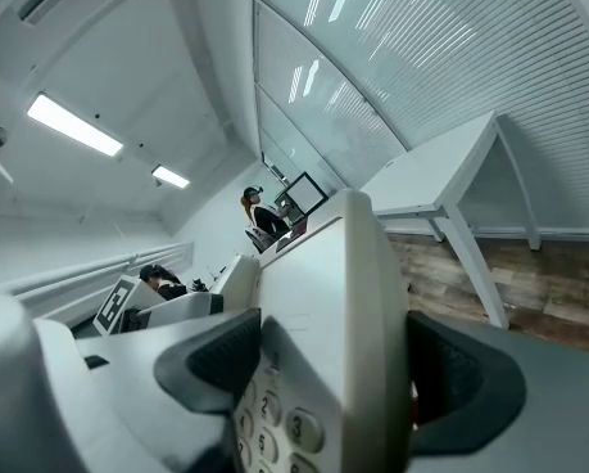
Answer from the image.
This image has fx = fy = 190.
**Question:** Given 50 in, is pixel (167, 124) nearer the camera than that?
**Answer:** Nope

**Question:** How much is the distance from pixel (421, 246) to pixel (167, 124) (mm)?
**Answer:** 4135

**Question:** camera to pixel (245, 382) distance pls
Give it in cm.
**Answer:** 7.9

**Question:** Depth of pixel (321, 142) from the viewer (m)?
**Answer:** 1.843

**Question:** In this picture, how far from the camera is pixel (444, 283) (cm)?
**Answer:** 100.8

